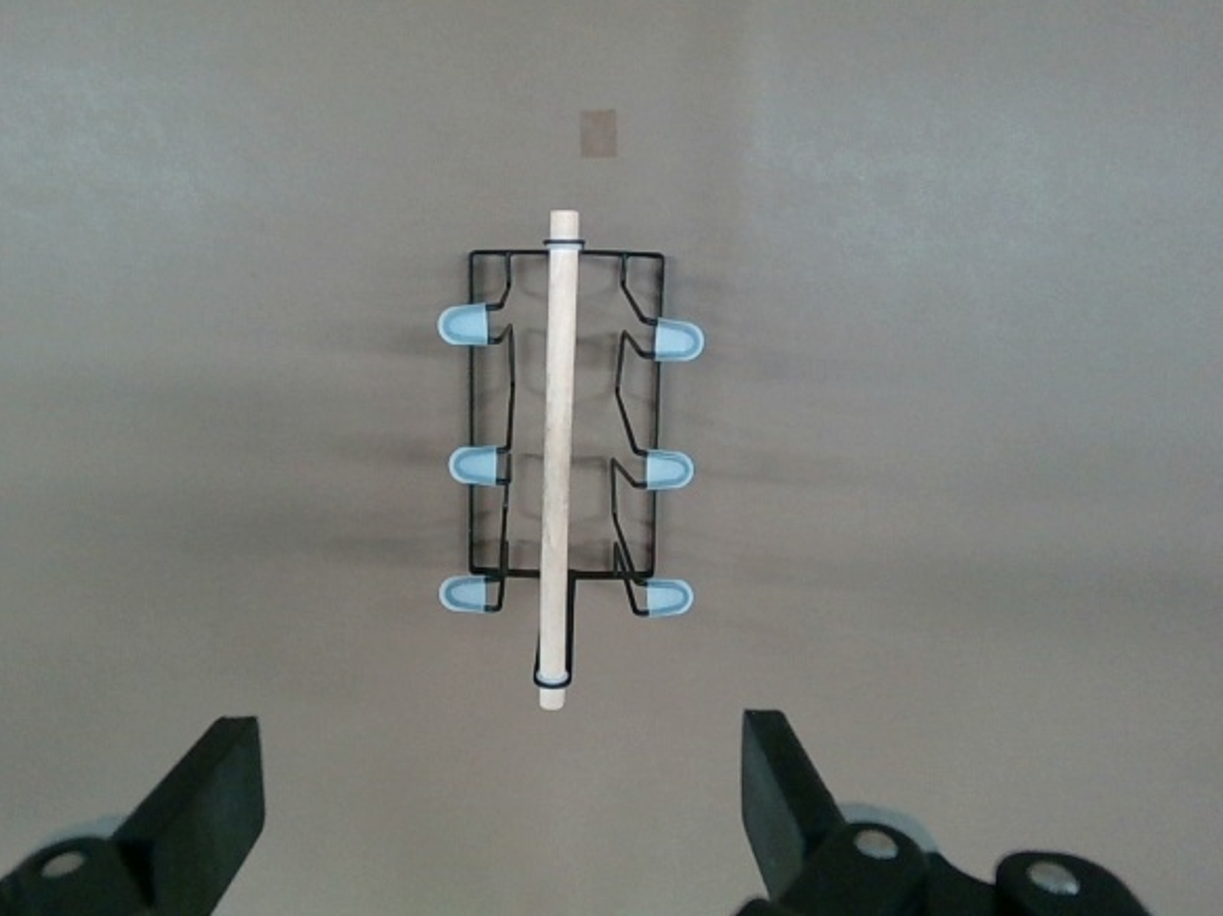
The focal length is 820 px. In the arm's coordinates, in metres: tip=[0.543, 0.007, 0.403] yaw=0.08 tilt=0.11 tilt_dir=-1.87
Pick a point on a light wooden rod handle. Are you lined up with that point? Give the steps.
Light wooden rod handle: pixel (555, 471)
Where the gripper would land: (556, 453)
Error right in the image ≈ -0.001 m
Error up in the image ≈ -0.010 m
Image right, in the arm's axes = (cos(yaw), sin(yaw)) = (cos(0.08), sin(0.08)) = (0.997, 0.080)
Image up, in the arm's axes = (-sin(yaw), cos(yaw)) = (-0.080, 0.997)
Move = error right · image right + error up · image up = -0.001 · (0.997, 0.080) + (-0.010) · (-0.080, 0.997) = (0.000, -0.010) m
New position = tip + move = (0.543, 0.007) + (0.000, -0.010) = (0.543, -0.003) m
Length of the move = √(0.000² + (-0.010)²) = 0.010 m
Lined up (within 0.02 m)? 0.010 < 0.02, so yes
